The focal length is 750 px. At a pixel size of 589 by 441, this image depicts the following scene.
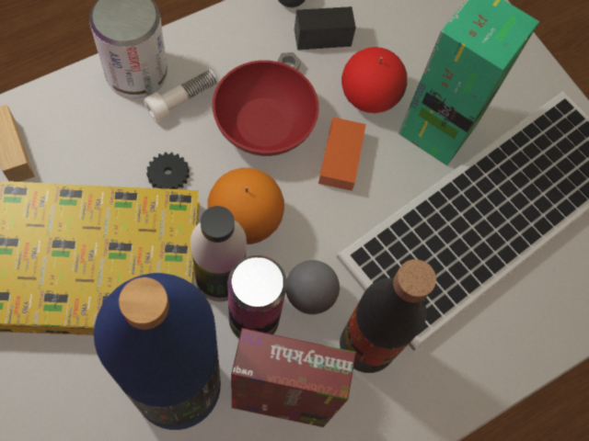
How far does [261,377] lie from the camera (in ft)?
1.949

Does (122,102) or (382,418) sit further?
(122,102)

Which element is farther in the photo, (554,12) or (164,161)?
(554,12)

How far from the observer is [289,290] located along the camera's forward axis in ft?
2.525

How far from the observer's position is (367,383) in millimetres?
779

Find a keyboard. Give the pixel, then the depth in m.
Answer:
(485,213), 0.844 m

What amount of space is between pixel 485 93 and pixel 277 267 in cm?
27.0

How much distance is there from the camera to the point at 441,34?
0.712 metres

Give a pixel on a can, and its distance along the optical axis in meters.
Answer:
(256, 295), 0.667 meters

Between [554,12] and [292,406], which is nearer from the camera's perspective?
[292,406]

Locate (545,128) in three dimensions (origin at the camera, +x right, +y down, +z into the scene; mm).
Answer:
(297, -110, 892)

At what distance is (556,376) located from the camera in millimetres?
797

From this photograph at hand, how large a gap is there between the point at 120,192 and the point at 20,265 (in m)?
0.125

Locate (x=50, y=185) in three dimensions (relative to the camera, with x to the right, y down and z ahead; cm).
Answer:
(-26.0, -3.8, 80.1)

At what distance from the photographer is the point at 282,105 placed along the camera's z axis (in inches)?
35.12

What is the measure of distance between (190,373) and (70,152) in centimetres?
41.0

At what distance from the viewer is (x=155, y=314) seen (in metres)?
0.474

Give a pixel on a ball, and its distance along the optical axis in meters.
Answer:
(312,287), 0.756 meters

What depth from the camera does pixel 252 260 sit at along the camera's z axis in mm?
679

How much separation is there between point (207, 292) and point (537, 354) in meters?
0.358

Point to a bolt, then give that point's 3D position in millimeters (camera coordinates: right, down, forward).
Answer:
[178, 96], at (-134, -143, 864)
